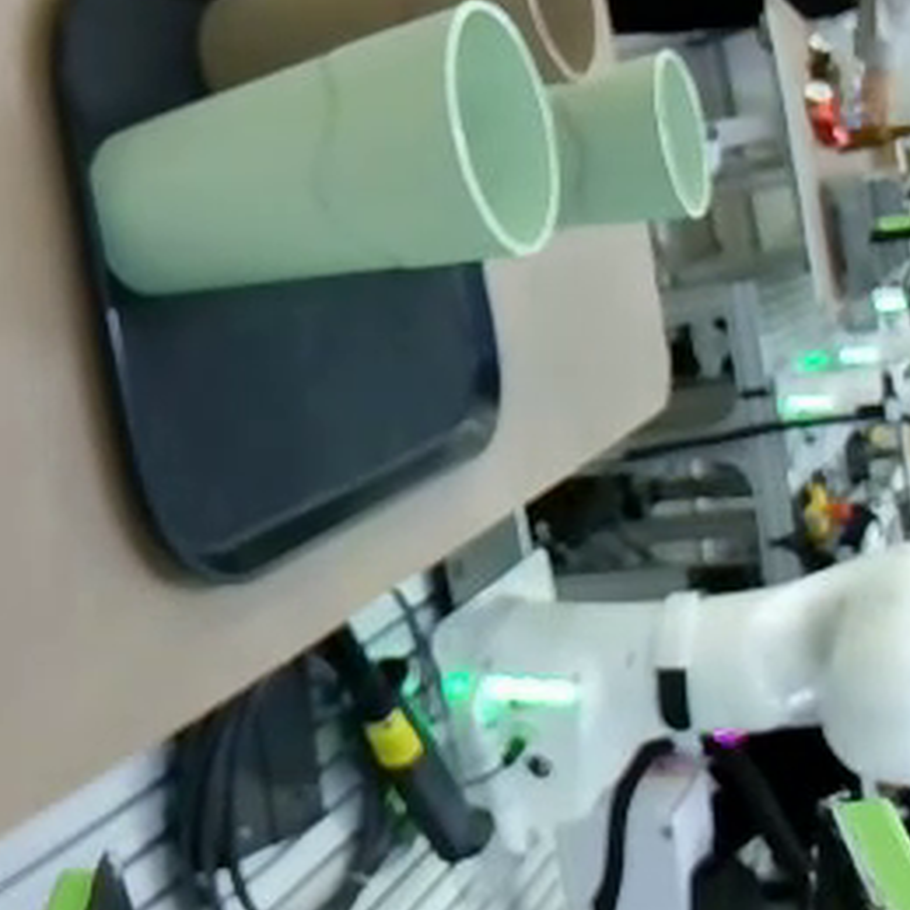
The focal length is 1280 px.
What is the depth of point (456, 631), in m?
1.00
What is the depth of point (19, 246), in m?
0.43
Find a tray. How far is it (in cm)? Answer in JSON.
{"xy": [285, 407], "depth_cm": 56.8}
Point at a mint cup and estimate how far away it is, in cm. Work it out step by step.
Pixel: (635, 134)
Edges: (626, 63), (636, 221)
Size in pixels = √((636 − 626)² + (221 − 63)²) = 158 px
Real size ≈ 7.9 cm
Distance from the camera = focal length × real size / size in pixels = 1280 × 7.9 / 158 = 64.0 cm
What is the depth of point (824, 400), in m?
2.48
